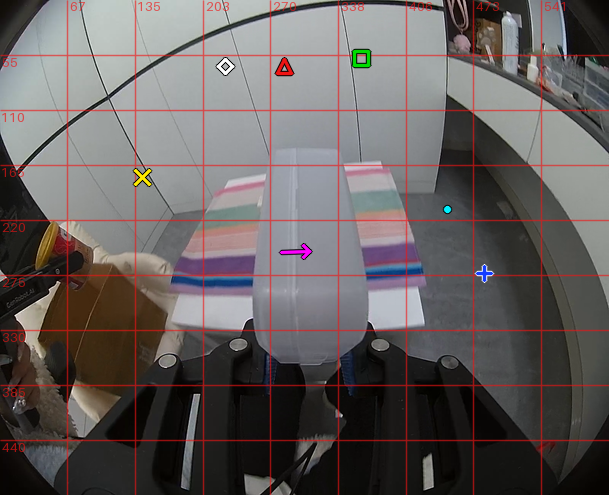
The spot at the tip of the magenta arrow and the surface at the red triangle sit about 1041mm from each other.
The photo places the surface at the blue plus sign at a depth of 825mm.
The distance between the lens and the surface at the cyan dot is 1105mm.
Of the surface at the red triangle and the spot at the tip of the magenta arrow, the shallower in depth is the spot at the tip of the magenta arrow.
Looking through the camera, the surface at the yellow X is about 1251mm away.
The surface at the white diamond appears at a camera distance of 787mm.
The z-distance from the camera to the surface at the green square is 726mm.
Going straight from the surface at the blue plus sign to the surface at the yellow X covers 2026mm.
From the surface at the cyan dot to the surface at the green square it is 882mm.
